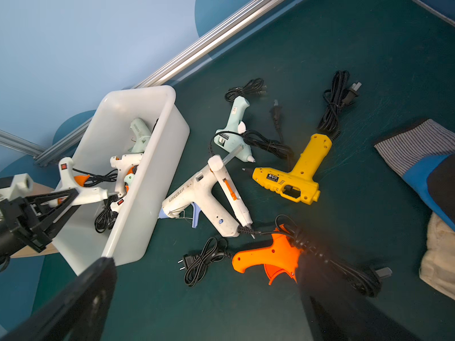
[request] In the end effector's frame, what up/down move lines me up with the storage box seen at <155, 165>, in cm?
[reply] You'd move 10.6 centimetres down.
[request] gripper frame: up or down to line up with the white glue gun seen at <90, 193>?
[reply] It's down in the gripper's frame.
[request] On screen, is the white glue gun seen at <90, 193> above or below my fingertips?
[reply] The white glue gun seen at <90, 193> appears above the fingertips in the photo.
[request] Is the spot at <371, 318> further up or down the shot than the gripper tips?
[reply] In the shot, the spot at <371, 318> appears further down.
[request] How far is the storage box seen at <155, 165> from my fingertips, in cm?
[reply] Looks like 33.9 centimetres.
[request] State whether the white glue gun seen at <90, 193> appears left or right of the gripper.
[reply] Left, judging by the image.
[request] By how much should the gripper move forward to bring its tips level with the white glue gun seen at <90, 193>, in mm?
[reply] Roughly 256 millimetres.
